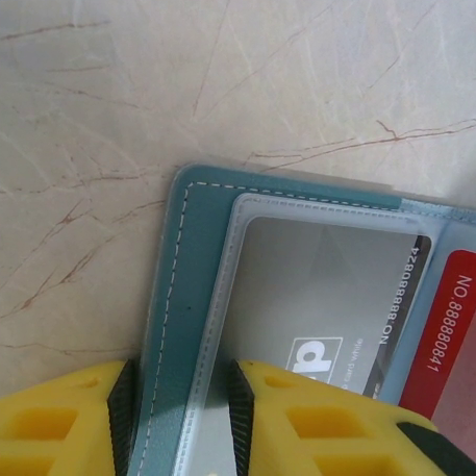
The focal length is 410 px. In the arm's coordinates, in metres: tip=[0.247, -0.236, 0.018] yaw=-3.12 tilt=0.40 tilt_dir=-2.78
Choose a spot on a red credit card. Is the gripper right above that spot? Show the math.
Red credit card: pixel (462, 376)
Where the gripper would land: (181, 382)
Offset right in the image ≈ 0.070 m
Offset up in the image ≈ -0.007 m
Image right, in the arm's axes = (cos(yaw), sin(yaw)) = (cos(-3.12), sin(-3.12)) = (-1.000, -0.022)
Image up, in the arm's axes = (-sin(yaw), cos(yaw)) = (0.022, -1.000)
Move = offset right × image right + offset up × image up = 0.070 × (-1.000, -0.022) + (-0.007) × (0.022, -1.000) = (-0.070, 0.005) m
New position = tip + move = (0.247, -0.236) + (-0.070, 0.005) = (0.177, -0.231) m
Length of the move = √((-0.070)² + 0.005²) = 0.070 m
Lined up (within 0.02 m)? 0.070 ≥ 0.02, so no
